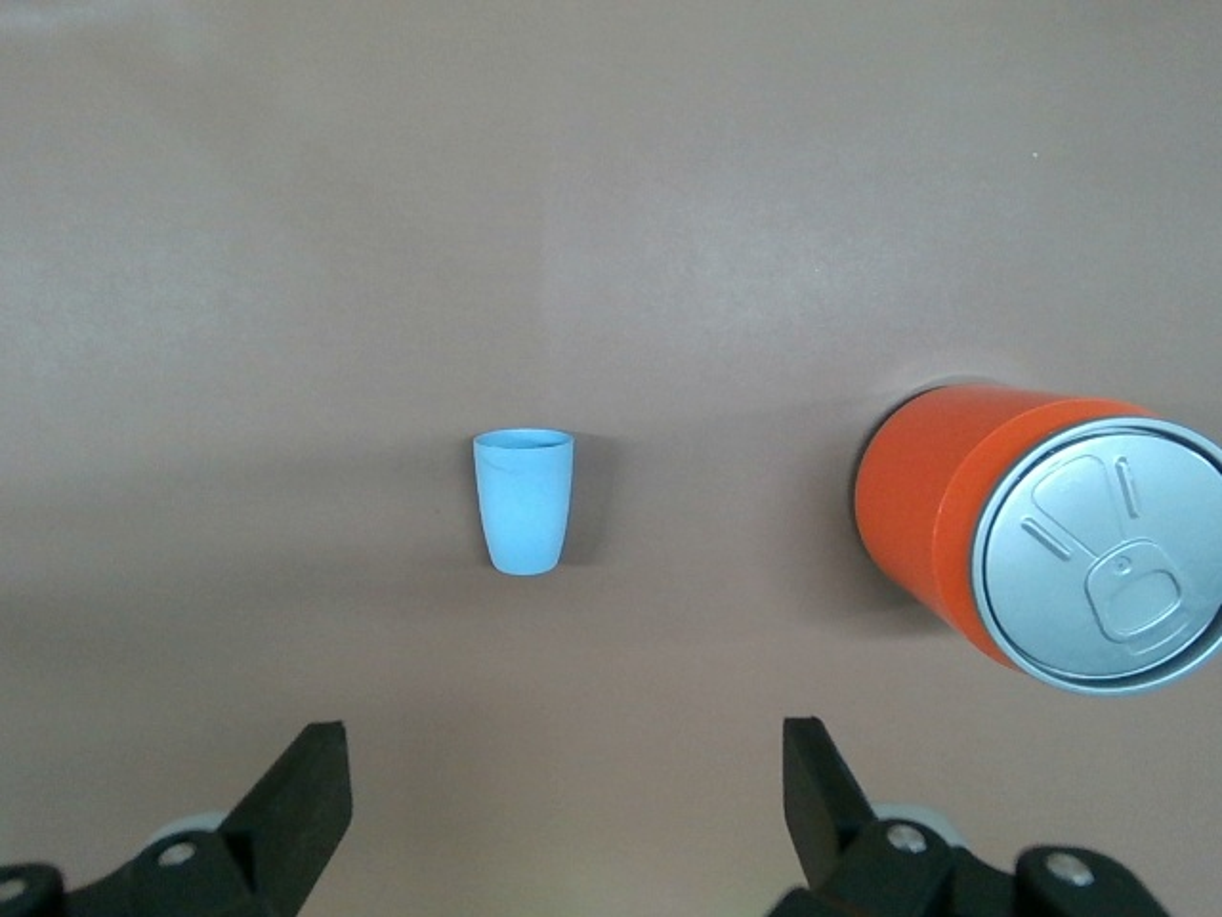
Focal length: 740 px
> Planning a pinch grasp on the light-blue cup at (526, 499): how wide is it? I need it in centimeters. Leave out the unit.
7.3
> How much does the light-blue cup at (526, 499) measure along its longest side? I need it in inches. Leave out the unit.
4.7
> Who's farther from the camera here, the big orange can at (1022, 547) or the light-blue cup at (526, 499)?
light-blue cup
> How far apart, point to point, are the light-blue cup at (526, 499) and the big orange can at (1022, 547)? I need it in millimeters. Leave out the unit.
331
